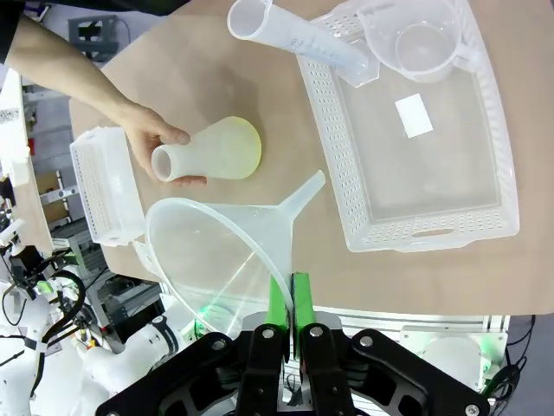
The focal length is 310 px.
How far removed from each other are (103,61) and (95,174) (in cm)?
187.2

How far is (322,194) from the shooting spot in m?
0.470

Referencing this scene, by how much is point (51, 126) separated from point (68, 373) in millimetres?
2738

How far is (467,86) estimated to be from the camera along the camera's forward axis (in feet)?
1.052

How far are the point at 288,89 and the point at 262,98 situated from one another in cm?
4.9

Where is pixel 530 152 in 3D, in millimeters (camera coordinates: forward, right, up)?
(298, 314, 75)

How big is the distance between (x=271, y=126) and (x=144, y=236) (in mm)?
474

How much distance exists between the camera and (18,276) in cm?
48.3

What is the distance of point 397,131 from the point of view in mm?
385

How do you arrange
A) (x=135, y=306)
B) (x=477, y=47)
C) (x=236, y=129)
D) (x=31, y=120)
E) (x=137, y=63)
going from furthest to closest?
(x=31, y=120) > (x=135, y=306) > (x=137, y=63) > (x=236, y=129) > (x=477, y=47)

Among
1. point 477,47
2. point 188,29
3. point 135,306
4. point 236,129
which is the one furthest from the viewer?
point 135,306

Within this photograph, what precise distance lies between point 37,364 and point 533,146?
108.3 centimetres

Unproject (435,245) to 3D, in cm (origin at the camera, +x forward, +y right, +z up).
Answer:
(32.6, 17.8, -3.8)

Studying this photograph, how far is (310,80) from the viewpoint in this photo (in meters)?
0.353

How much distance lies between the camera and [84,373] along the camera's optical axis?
699mm

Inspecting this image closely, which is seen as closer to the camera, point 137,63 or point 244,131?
point 244,131

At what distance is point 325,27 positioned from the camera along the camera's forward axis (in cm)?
33.2

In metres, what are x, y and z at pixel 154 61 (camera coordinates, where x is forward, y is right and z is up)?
(0.572, -0.263, 0.318)

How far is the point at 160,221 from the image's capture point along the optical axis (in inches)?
6.46

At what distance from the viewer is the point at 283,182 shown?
0.499m

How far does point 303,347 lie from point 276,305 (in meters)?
0.028

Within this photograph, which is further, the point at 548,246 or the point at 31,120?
the point at 31,120

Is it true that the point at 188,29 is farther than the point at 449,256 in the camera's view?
Yes
